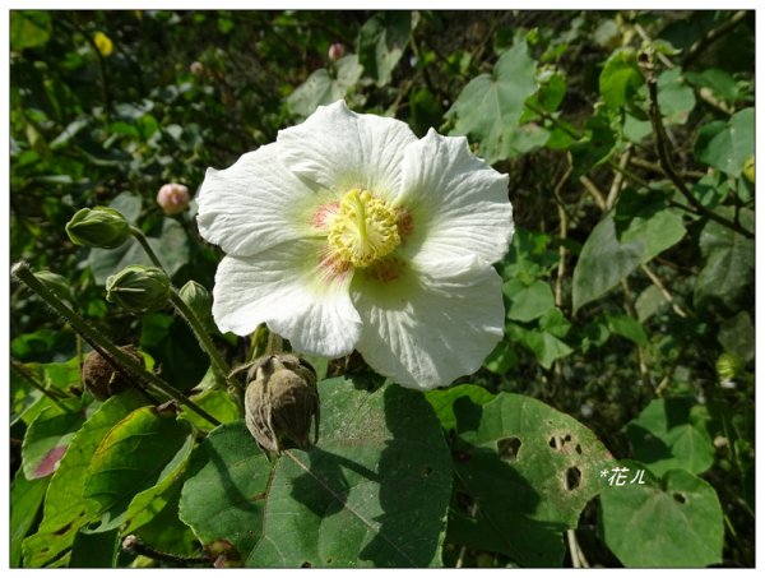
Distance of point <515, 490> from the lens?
About 373 millimetres.

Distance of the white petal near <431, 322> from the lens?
About 362 millimetres.

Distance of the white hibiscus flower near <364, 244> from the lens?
About 368 millimetres.

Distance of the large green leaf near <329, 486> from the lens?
About 344 millimetres.

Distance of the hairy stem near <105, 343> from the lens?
About 350 millimetres.

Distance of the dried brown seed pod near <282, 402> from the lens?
About 323 millimetres.

